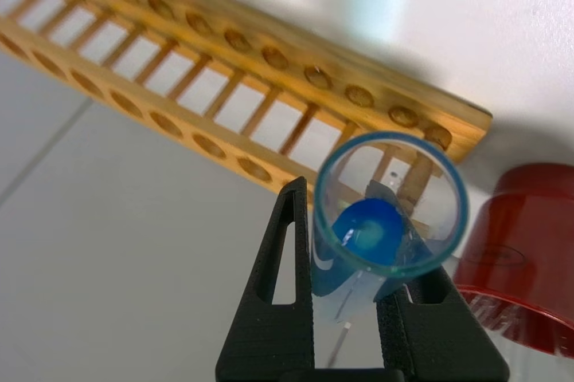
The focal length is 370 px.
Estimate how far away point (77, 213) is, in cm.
40.5
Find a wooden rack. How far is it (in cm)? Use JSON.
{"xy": [348, 93], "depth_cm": 23.1}
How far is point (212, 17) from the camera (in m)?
0.228
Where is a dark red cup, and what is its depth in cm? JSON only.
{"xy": [540, 265], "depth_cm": 18.5}
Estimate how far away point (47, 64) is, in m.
0.225
